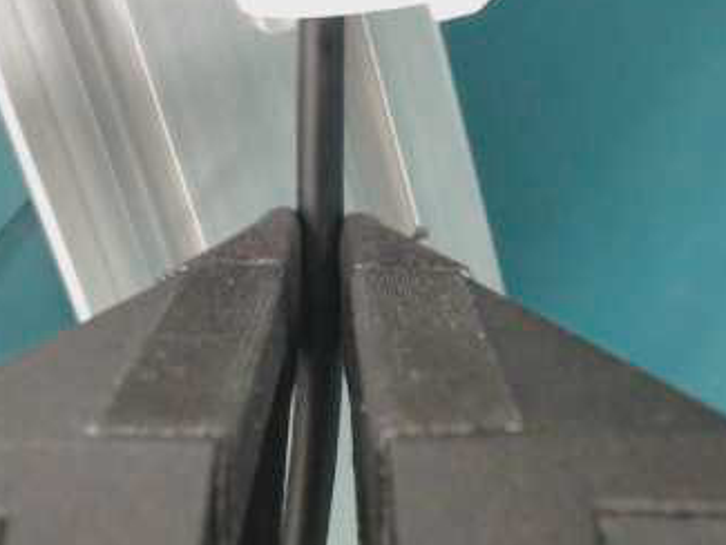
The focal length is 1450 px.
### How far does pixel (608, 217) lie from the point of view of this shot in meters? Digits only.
0.25

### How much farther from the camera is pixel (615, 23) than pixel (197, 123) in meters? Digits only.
0.05

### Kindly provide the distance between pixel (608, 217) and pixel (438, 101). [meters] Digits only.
0.06

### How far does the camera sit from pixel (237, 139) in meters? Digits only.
0.20

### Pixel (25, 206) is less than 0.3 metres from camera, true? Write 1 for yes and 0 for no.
1

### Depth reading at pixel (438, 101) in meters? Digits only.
0.21

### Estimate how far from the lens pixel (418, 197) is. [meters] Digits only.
0.21

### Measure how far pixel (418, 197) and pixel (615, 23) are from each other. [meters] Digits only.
0.06

